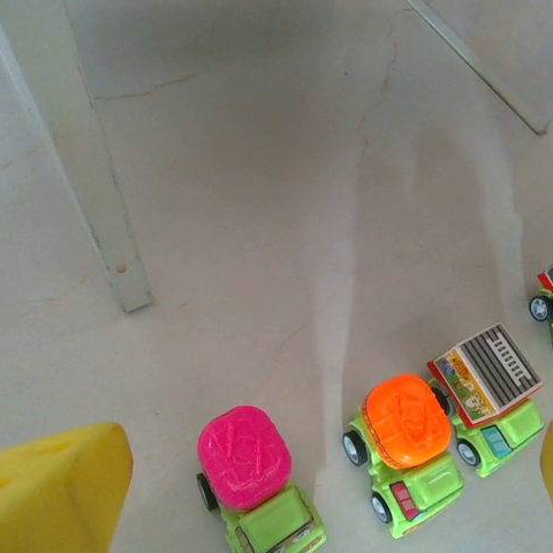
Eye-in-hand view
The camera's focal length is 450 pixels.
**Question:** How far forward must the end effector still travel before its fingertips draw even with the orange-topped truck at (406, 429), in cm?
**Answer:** Something like 4.4 cm.

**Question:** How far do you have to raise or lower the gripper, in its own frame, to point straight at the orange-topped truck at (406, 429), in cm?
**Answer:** Move the gripper 3.9 cm down.

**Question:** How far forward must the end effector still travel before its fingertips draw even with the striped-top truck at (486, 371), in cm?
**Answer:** Something like 6.6 cm.

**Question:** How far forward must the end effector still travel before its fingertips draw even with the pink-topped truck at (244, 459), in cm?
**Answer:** Something like 3.0 cm.

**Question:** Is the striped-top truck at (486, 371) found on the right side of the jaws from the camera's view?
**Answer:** Yes

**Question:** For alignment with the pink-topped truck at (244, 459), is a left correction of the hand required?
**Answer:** Yes

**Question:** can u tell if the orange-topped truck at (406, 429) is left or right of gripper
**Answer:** My answer: right.

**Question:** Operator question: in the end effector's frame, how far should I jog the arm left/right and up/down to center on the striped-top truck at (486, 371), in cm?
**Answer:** The gripper should go 5.6 cm right and 3.2 cm down.

